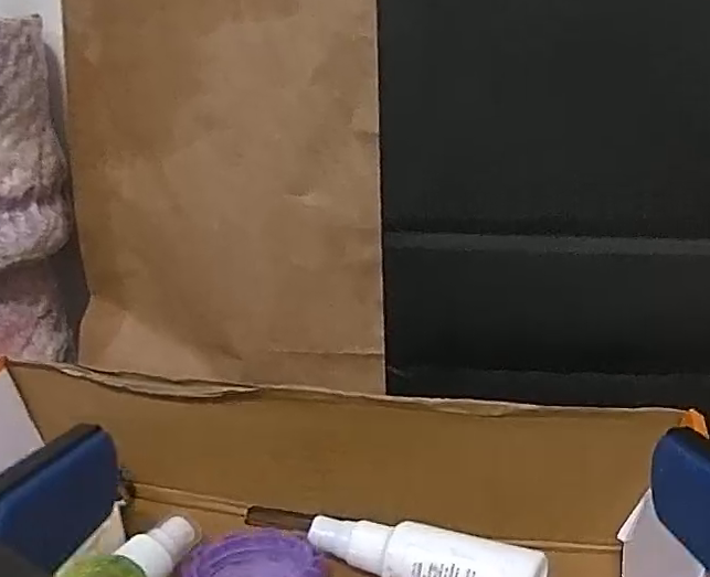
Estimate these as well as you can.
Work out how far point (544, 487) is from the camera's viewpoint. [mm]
328 millimetres
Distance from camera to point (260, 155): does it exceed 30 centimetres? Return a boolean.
True
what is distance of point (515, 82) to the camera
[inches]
13.1 inches
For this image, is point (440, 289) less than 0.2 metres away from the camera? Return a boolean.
False
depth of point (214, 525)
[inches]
14.5 inches
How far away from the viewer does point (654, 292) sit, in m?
0.339 metres
